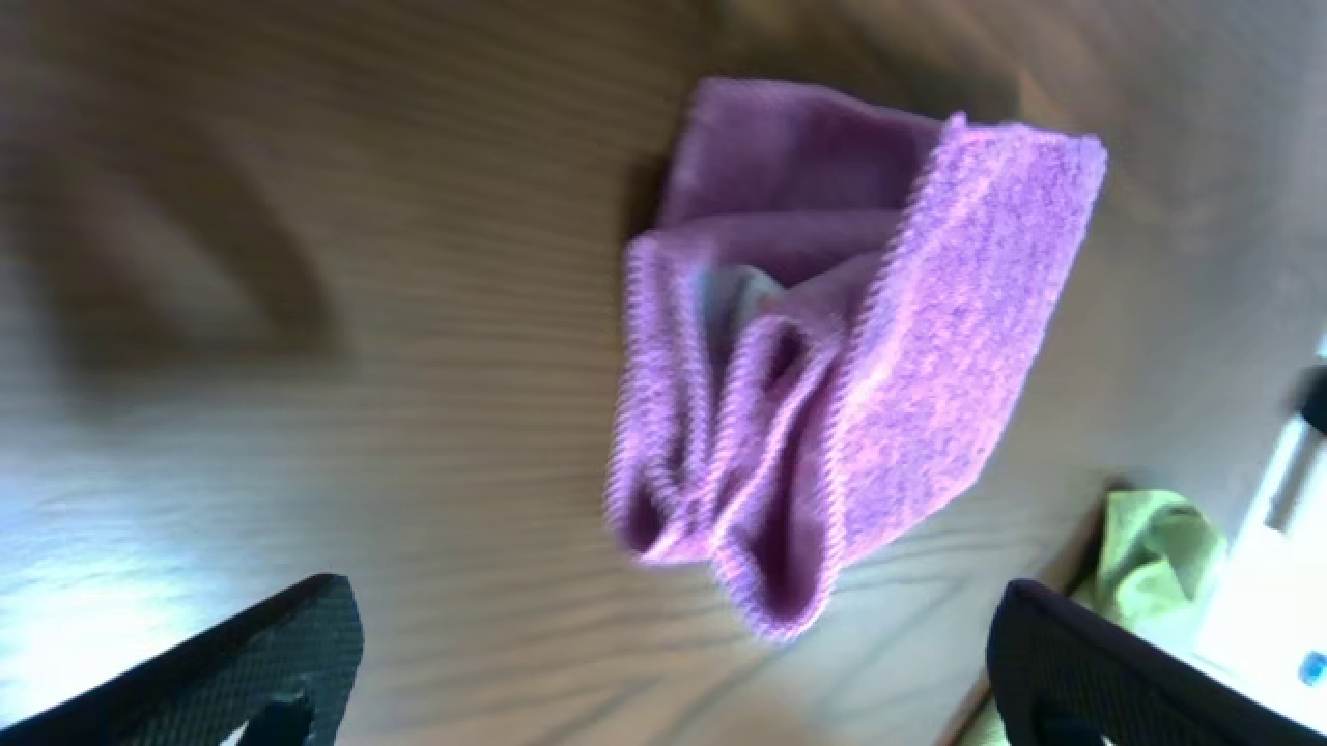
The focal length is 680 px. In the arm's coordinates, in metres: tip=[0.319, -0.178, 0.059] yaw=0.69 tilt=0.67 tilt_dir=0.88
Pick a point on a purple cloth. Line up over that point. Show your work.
Purple cloth: at (809, 427)
Spot straight below the gripper: (468, 442)
Error right in the picture ≈ 0.058 m
Error up in the picture ≈ 0.004 m
Picture right, in the arm's axes = (cos(yaw), sin(yaw)) = (cos(0.69), sin(0.69)) = (0.771, 0.637)
Picture up, in the arm's axes = (-sin(yaw), cos(yaw)) = (-0.637, 0.771)
Move = error right × picture right + error up × picture up = 0.058 × (0.771, 0.637) + 0.004 × (-0.637, 0.771) = (0.042, 0.040) m
New position = tip + move = (0.319, -0.178) + (0.042, 0.040) = (0.361, -0.138) m
Distance to move = √(0.042² + 0.040²) = 0.058 m
Lined up already (within 0.02 m)? 0.058 ≥ 0.02, so no
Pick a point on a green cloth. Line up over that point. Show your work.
Green cloth: at (1149, 583)
Spot straight below the gripper: (468, 442)
Error right in the picture ≈ 0.398 m
Error up in the picture ≈ -0.191 m
Picture right, in the arm's axes = (cos(yaw), sin(yaw)) = (cos(0.69), sin(0.69)) = (0.771, 0.637)
Picture up, in the arm's axes = (-sin(yaw), cos(yaw)) = (-0.637, 0.771)
Move = error right × picture right + error up × picture up = 0.398 × (0.771, 0.637) + (-0.191) × (-0.637, 0.771) = (0.429, 0.106) m
New position = tip + move = (0.319, -0.178) + (0.429, 0.106) = (0.748, -0.072) m
Distance to move = √(0.429² + 0.106²) = 0.442 m
Lined up already (within 0.02 m)? 0.442 ≥ 0.02, so no
